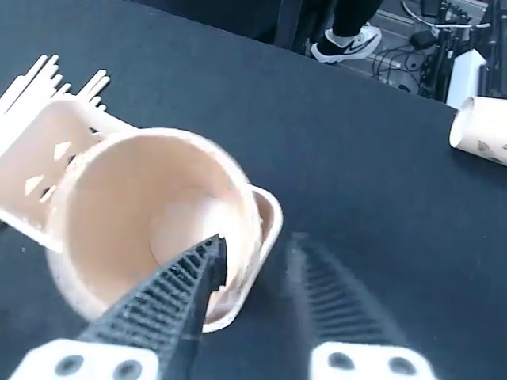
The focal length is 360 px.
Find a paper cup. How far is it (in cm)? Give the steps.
Pixel: (478, 134)
Edges: (478, 96), (478, 155)
Apparent size = 155 − 96 = 59 px
Actual size ≈ 5.7 cm
Depth = focal length × actual size ÷ apparent size = 360 × 5.7 ÷ 59 = 34.8 cm
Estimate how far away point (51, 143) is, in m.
0.221
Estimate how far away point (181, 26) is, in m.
0.431
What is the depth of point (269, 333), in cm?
30.7
